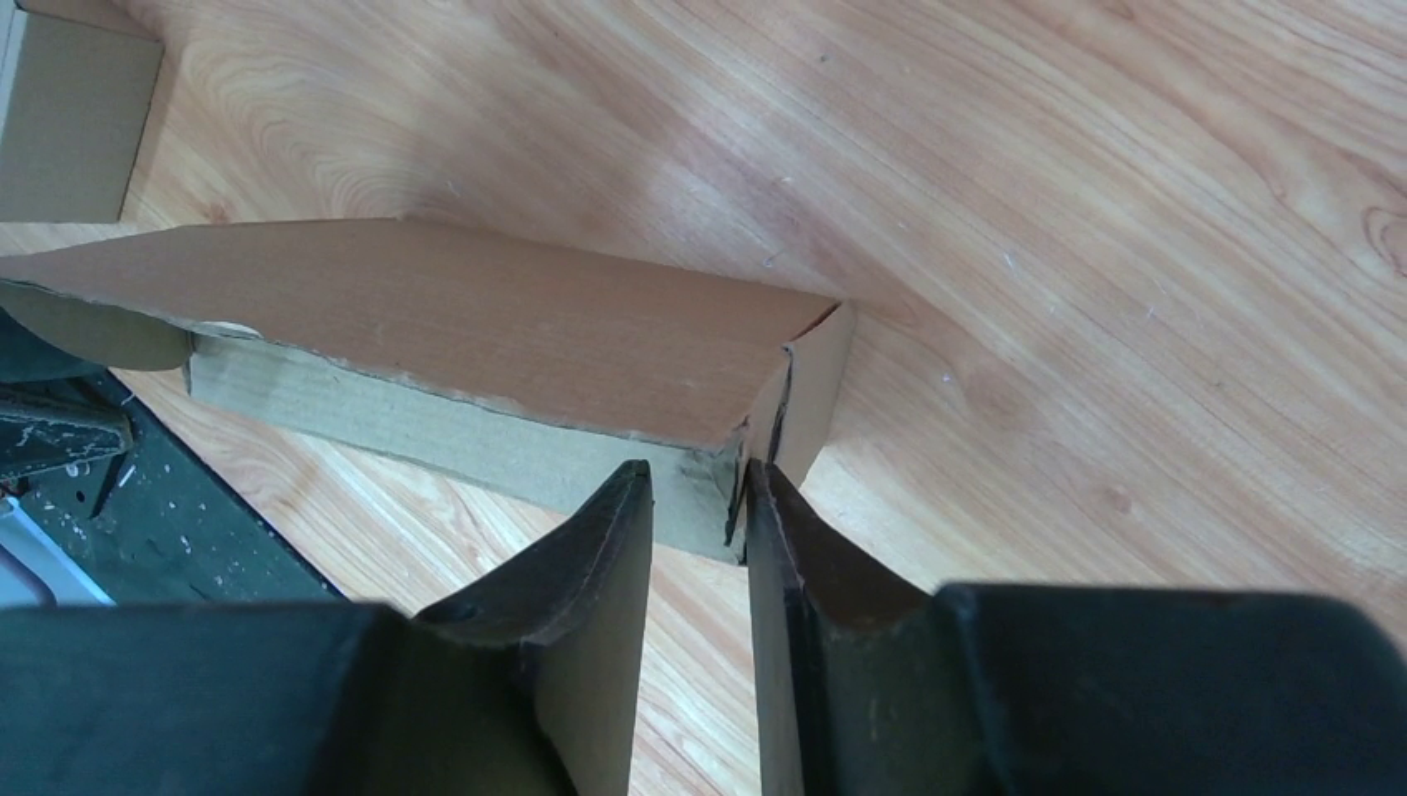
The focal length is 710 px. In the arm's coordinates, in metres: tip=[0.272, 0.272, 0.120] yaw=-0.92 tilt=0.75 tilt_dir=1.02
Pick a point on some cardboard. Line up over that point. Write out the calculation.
Cardboard: at (80, 57)
Where the gripper would land: (778, 391)
Error right in the picture ≈ -0.273 m
Error up in the picture ≈ 0.126 m
Picture right, in the arm's axes = (cos(yaw), sin(yaw)) = (cos(-0.92), sin(-0.92)) = (0.606, -0.796)
Picture up, in the arm's axes = (-sin(yaw), cos(yaw)) = (0.796, 0.606)
Move = error right · picture right + error up · picture up = -0.273 · (0.606, -0.796) + 0.126 · (0.796, 0.606) = (-0.065, 0.294) m
Target = tip + move = (0.272, 0.272) + (-0.065, 0.294) = (0.207, 0.566) m
Length of the move = √((-0.065)² + 0.294²) = 0.301 m
Lined up already (within 0.02 m)? 0.301 ≥ 0.02, so no
